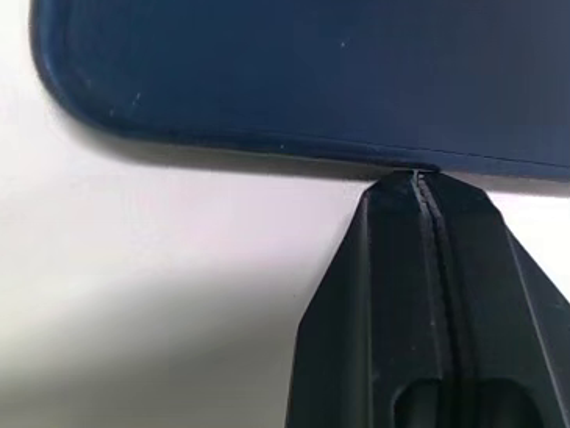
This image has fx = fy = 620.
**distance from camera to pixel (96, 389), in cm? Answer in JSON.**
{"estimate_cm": 9.5}

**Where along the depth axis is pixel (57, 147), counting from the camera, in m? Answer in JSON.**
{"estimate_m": 0.085}

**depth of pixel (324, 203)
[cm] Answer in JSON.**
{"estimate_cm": 9.5}

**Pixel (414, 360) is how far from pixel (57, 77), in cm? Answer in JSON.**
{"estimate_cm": 5.2}

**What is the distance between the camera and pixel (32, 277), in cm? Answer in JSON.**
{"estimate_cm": 8.9}

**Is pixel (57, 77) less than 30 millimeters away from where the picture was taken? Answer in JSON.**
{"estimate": false}

